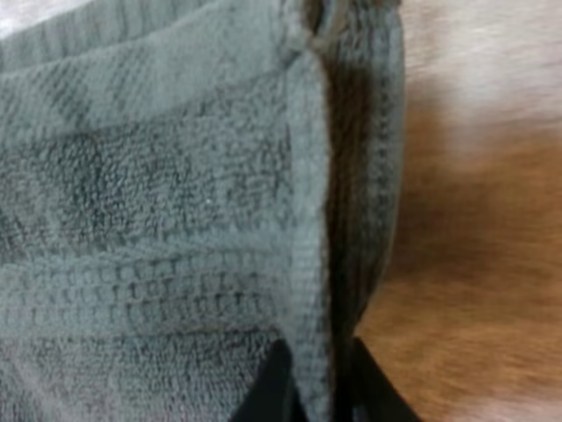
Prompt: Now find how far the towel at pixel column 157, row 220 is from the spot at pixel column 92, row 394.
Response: 6.0 centimeters

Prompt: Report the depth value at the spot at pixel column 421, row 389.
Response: 15.0 centimeters

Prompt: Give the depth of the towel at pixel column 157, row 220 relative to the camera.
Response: 14.4 centimeters

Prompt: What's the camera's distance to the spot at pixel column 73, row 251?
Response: 15.5 centimeters

